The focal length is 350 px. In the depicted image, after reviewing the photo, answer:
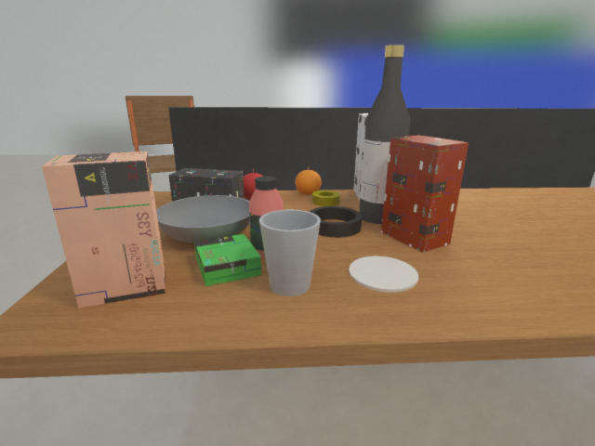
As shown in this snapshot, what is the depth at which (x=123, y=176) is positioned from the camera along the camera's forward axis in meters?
0.368

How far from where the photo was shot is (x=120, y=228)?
385 millimetres

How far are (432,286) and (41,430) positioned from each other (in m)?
1.166

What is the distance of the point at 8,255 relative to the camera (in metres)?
2.015

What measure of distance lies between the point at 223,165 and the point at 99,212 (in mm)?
764

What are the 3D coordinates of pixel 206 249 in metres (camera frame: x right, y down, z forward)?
(-0.124, 0.036, 0.480)

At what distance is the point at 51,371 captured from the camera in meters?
0.341

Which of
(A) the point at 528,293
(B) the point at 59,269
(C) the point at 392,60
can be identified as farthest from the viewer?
(C) the point at 392,60

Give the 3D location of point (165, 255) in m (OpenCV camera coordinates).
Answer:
(-0.198, 0.048, 0.528)

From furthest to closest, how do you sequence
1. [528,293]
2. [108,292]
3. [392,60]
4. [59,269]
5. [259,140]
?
1. [259,140]
2. [392,60]
3. [59,269]
4. [528,293]
5. [108,292]

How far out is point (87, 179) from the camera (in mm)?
358

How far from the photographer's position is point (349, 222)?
0.593 m

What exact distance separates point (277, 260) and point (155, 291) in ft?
0.506

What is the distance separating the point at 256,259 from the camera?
0.461 meters

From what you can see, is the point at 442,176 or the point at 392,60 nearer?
the point at 442,176

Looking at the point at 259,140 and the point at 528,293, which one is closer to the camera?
the point at 528,293

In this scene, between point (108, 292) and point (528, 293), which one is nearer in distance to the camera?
point (108, 292)

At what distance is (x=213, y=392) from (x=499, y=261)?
96.1cm

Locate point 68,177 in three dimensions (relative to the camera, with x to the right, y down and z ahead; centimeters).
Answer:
(-22.9, -4.6, 35.1)

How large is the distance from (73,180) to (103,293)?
0.436 ft

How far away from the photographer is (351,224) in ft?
1.941

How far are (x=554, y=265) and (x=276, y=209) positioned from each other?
408 mm

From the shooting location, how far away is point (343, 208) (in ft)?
2.168
